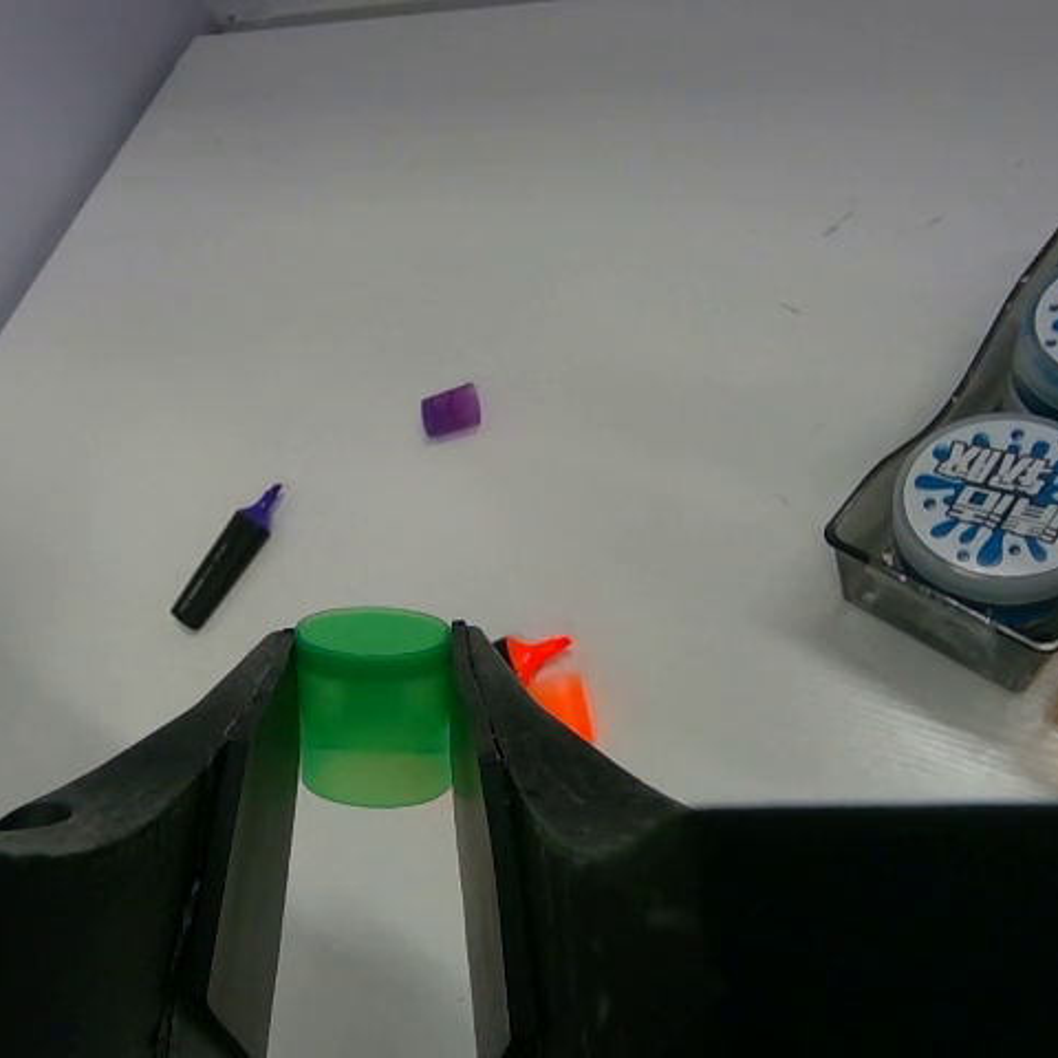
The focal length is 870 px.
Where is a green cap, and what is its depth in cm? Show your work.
Location: (371, 662)
Opposite edges: (375, 609), (375, 805)
Span in pixels = 805 - 609 = 196 px
Physical span ≈ 3.3 cm
Distance = focal length * physical span / span in pixels = 870 * 3.3 / 196 = 14.6 cm
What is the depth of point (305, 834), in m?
0.426
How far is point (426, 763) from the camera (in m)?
0.145
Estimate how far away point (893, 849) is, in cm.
3.2
